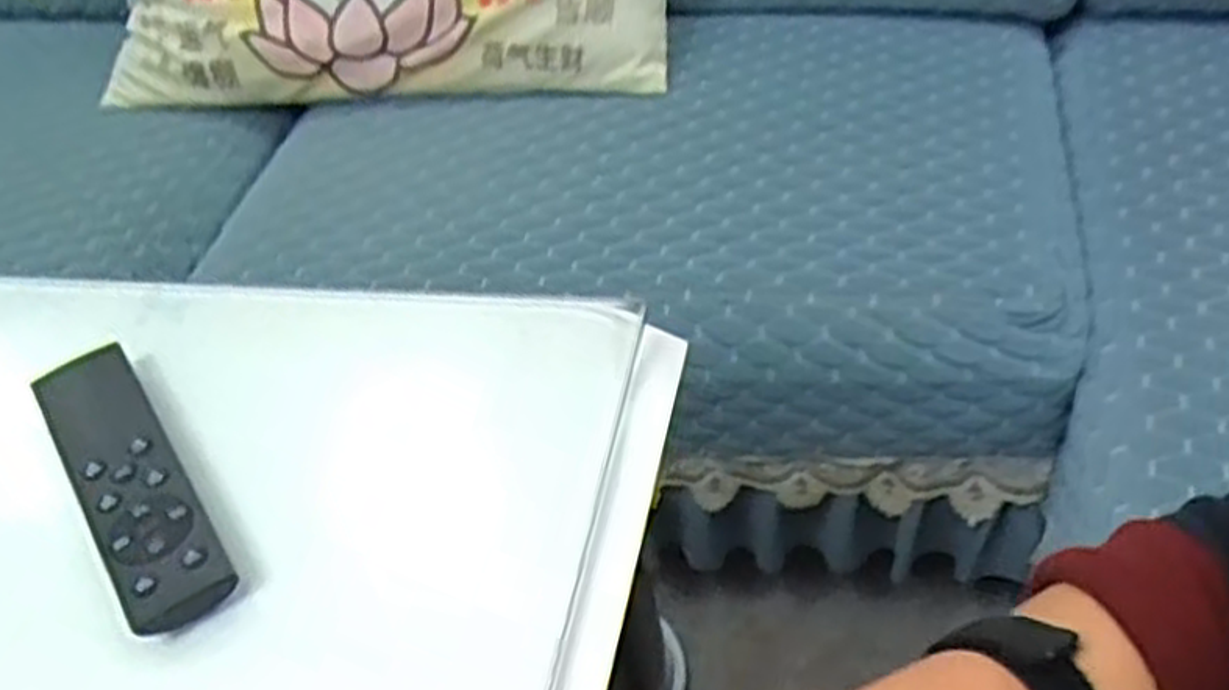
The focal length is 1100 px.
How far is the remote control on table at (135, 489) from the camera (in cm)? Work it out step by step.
Endpoints: (69, 360), (192, 625)
Actual size ≈ 11.4 cm
Apparent size = √((192 − 69)² + (625 − 360)²) = 292 px
Depth = focal length × actual size ÷ apparent size = 1100 × 11.4 ÷ 292 = 42.9 cm
